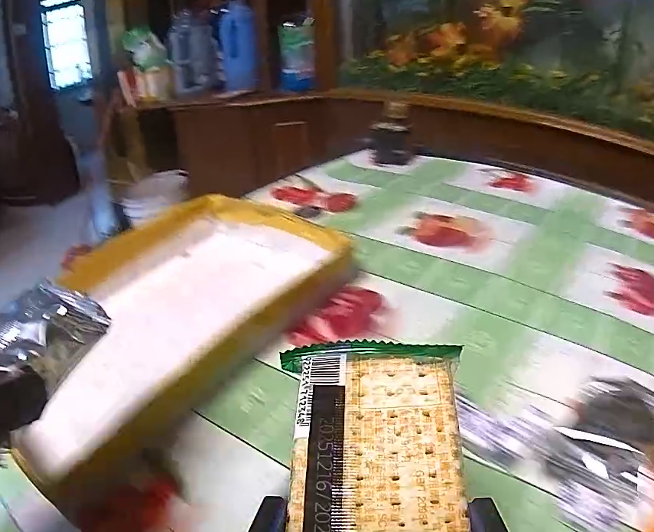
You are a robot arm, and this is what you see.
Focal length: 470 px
Question: Depth estimate for the point at (x=77, y=484), please. Round it.
Answer: 22cm

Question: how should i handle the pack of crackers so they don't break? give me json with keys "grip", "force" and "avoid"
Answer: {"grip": "hold the pack by its two side edges", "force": "gentle", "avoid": "squeezing hard, bending or dropping the pack"}

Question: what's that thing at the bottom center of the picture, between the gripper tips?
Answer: it's a pack of square crackers in a clear wrapper with a green top edge.

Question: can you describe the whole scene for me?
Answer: a gripper is holding a clear-wrapped pack of crackers over a table with a green and white cover that has red fruit or flower prints. a shallow yellow-edged box with a pale inside sits on the left, with shiny crinkled wrappers on either side of the table. behind it there's brown wooden furniture with bottles on it, and a big picture or panel with orange flowers and greenery.

Question: in the picture how much farther away the point at (x=390, y=37) is than the slick vinyl cloth at (x=593, y=320)
Round it.
Answer: 106cm

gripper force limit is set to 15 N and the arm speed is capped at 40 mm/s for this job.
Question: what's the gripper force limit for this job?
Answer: 15 N

